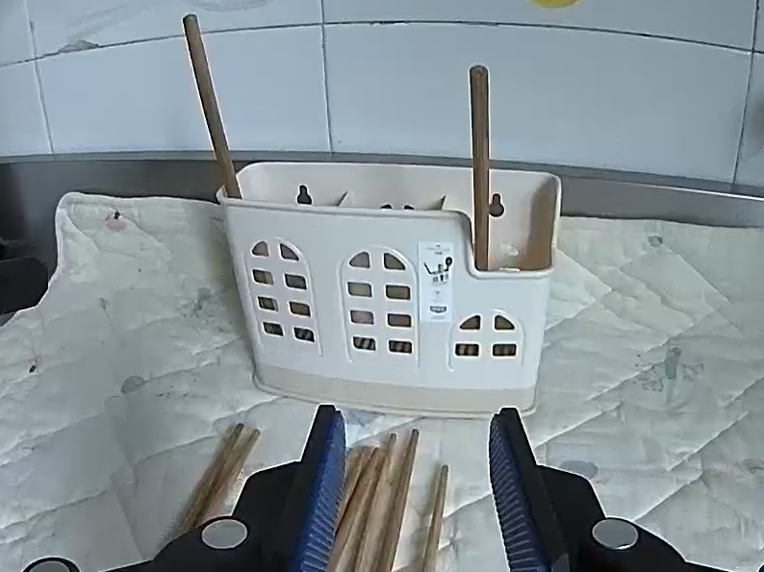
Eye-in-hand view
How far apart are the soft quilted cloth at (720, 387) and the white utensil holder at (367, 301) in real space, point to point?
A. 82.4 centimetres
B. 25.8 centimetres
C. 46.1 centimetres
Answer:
B.
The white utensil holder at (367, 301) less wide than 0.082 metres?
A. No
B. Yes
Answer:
A.
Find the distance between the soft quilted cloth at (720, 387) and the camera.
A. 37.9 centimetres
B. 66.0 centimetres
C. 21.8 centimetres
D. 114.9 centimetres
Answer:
A.
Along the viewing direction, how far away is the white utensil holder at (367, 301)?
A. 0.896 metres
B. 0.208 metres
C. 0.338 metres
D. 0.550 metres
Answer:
C.
